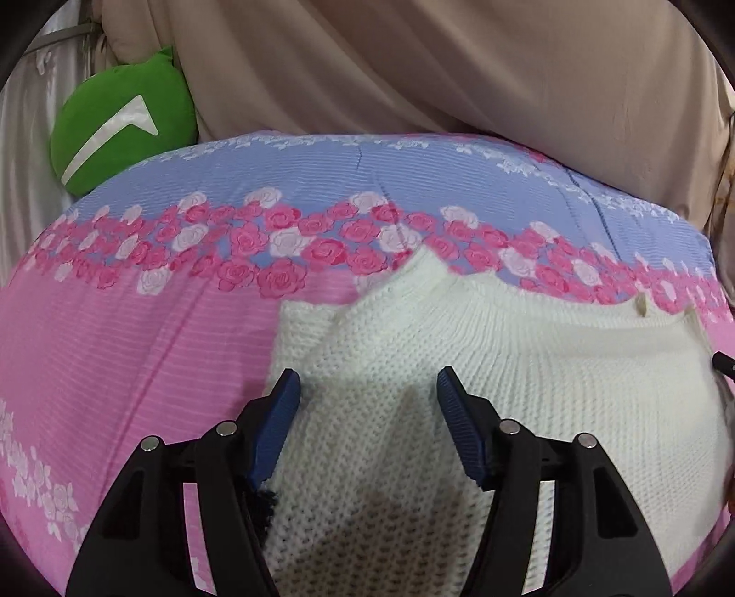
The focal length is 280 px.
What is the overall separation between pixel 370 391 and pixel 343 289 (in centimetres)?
9.1

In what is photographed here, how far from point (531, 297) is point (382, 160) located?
0.733 feet

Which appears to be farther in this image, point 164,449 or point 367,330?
point 367,330

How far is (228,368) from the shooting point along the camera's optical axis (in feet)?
0.489

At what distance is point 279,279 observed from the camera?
195mm

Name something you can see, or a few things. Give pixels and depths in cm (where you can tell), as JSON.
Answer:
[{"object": "beige draped cloth", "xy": [460, 69], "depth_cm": 29.0}, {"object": "green plush cushion", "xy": [119, 123]}, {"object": "small white knitted sweater", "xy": [528, 367], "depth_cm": 12.8}]

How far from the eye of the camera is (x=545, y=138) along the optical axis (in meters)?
0.356

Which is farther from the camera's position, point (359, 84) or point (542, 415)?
point (359, 84)

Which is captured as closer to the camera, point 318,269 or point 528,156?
point 318,269

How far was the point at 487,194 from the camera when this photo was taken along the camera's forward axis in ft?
0.939

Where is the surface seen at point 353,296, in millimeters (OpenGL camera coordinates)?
(-9, 2, -189)

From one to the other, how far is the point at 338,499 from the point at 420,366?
0.069 meters

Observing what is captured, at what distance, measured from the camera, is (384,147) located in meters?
0.315

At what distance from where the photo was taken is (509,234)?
24.7 cm

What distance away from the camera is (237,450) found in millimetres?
67

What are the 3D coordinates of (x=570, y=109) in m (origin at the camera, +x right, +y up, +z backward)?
(0.328, 0.305, -0.285)

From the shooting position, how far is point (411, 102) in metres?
0.390

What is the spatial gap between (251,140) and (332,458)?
0.388 meters
